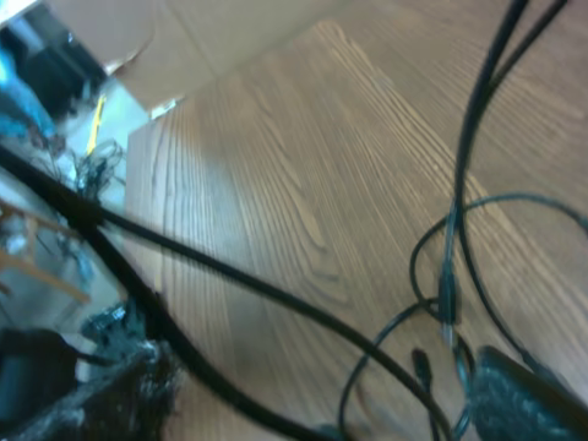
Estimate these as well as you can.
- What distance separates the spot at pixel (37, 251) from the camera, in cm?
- 218.8 cm
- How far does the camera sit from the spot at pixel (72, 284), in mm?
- 2064 mm
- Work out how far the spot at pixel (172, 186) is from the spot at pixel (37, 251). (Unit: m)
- 1.977 m
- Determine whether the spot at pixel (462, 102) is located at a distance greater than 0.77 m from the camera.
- No
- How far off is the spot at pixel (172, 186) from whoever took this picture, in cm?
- 60.1 cm
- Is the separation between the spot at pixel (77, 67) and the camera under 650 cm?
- Yes
